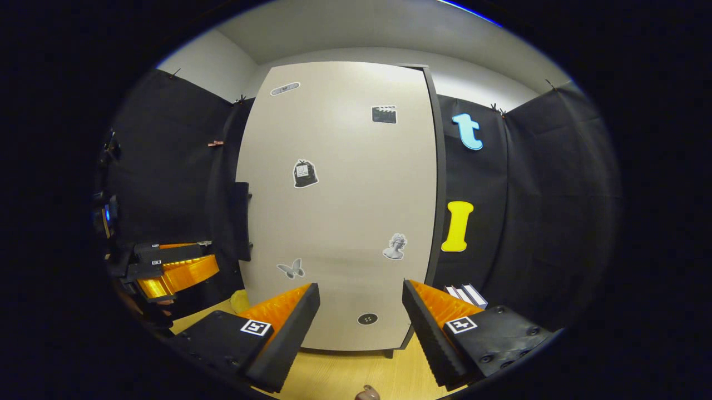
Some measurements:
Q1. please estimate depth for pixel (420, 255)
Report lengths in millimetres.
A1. 273 mm.

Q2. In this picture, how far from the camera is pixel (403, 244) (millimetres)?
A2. 275 mm.

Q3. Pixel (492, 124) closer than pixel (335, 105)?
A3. Nope.

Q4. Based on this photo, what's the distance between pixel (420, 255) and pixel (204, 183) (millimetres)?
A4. 1048 mm.

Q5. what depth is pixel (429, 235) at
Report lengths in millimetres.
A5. 272 mm.

